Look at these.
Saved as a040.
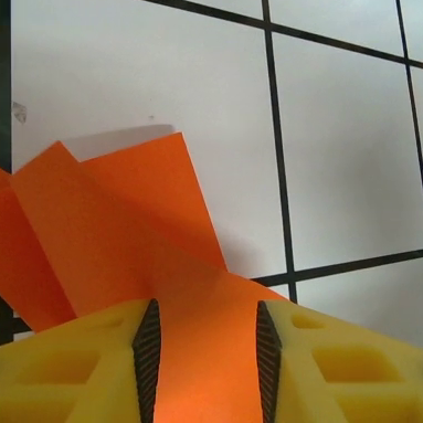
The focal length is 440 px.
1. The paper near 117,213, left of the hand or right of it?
left
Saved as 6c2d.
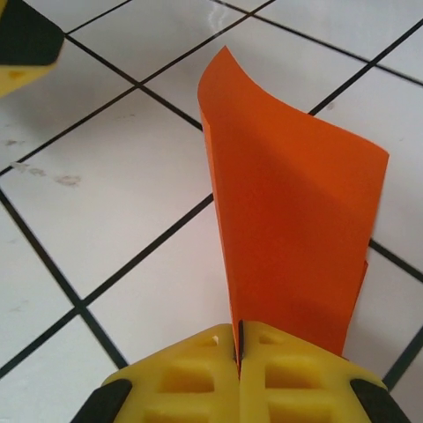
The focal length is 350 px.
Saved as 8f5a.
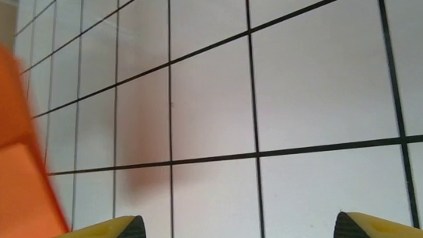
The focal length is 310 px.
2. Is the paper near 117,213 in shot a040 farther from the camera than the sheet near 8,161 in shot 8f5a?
No
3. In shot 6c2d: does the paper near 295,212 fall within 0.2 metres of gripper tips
Yes
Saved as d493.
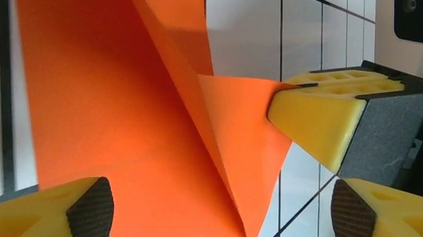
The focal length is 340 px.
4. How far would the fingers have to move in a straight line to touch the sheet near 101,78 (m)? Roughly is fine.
0.07
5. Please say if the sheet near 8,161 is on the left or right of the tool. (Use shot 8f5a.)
left
